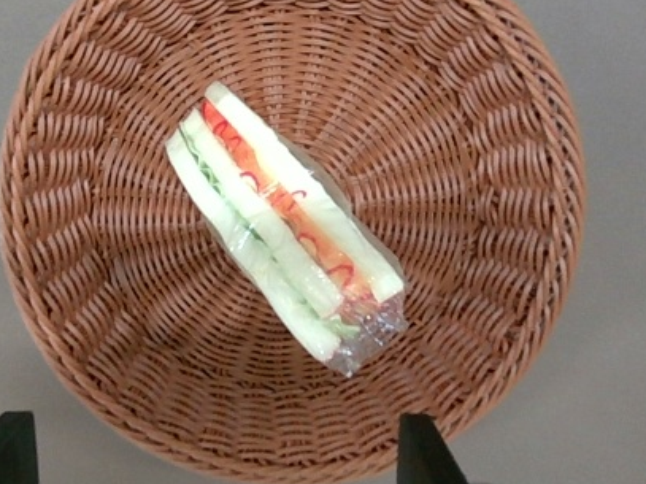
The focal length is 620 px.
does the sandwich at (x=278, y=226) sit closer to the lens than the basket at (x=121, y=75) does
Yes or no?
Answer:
Yes.
